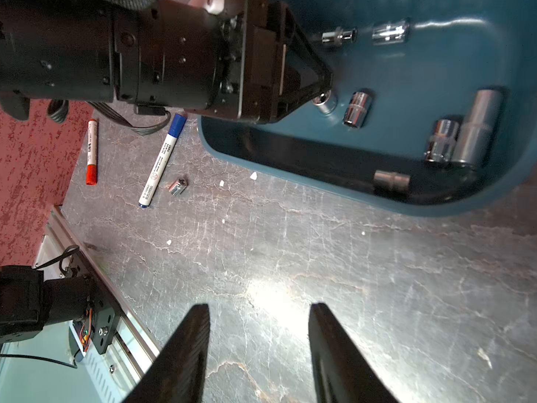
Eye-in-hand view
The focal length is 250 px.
Does the shallow dark teal tub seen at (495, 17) lie left or right of the jaws?
Answer: right
Does the robot need to move its hand up or down, as its camera sees things, to point at the shallow dark teal tub?
Answer: up
